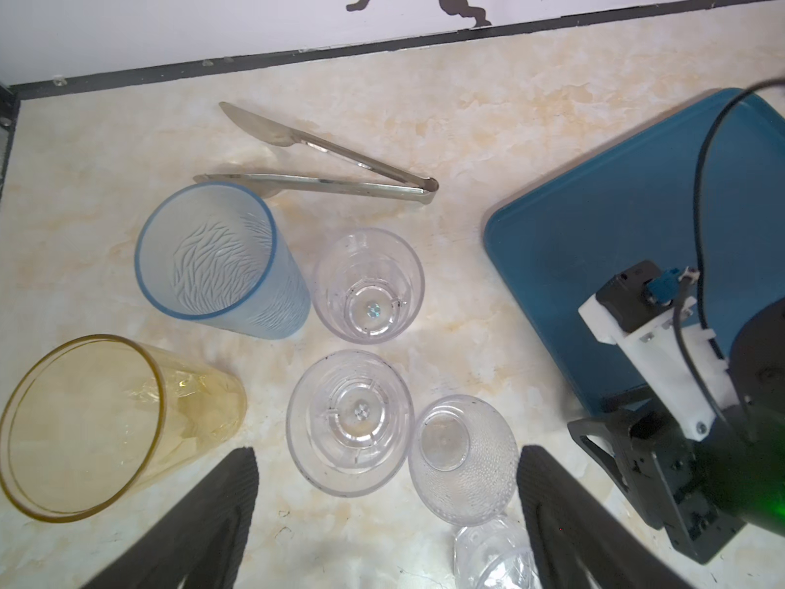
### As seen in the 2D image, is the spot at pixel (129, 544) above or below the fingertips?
Below

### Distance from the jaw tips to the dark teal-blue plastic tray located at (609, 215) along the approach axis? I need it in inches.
10.8 inches

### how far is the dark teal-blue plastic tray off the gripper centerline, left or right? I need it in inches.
Right 9.4 inches

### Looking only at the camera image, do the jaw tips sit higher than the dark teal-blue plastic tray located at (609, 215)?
No

